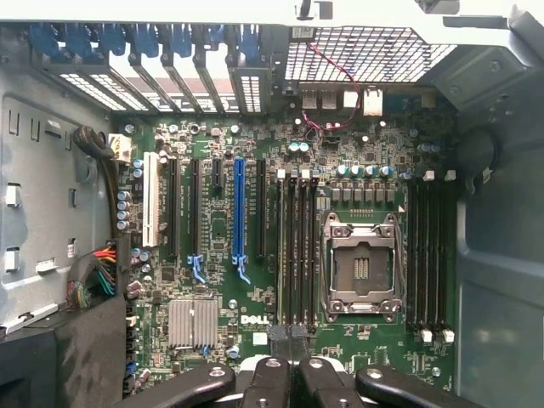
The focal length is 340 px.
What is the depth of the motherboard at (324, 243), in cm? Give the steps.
Real span ~ 30.7 cm
Endpoints: (131, 246), (454, 242)
Span in pixels = sqrt((454 - 131)**2 + (246 - 242)**2) = 323 px
Distance from the camera = focal length * real span / span in pixels = 340 * 30.7 / 323 = 32.3 cm
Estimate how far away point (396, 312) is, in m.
0.32
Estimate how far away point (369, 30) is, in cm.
20.0
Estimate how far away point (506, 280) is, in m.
0.25
